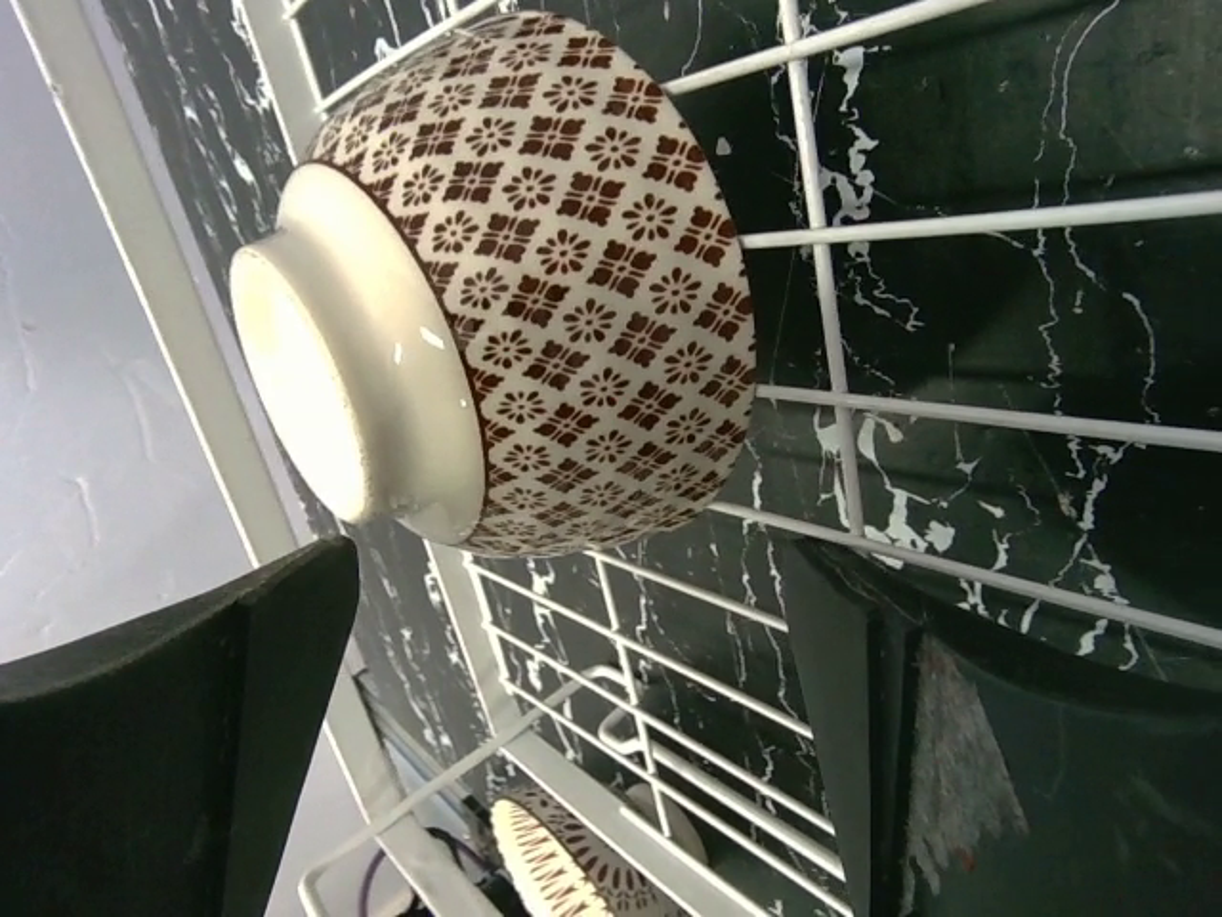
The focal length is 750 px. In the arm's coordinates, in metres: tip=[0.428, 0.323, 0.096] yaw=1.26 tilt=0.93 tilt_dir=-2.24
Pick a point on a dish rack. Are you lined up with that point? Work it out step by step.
Dish rack: at (86, 85)
Spot straight below the gripper: (571, 549)
Error right in the image: about -0.158 m
Error up in the image: about 0.069 m
Image right, in the arm's axes = (cos(yaw), sin(yaw)) = (cos(1.26), sin(1.26)) = (0.306, 0.952)
Image up, in the arm's axes = (-sin(yaw), cos(yaw)) = (-0.952, 0.306)
Move = error right * image right + error up * image up = -0.158 * (0.306, 0.952) + 0.069 * (-0.952, 0.306) = (-0.114, -0.129) m
Goal = tip + move = (0.428, 0.323) + (-0.114, -0.129) = (0.314, 0.194) m
Length of the move = sqrt((-0.114)^2 + (-0.129)^2) = 0.172 m
Lined up (within 0.02 m)? 0.172 >= 0.02, so no
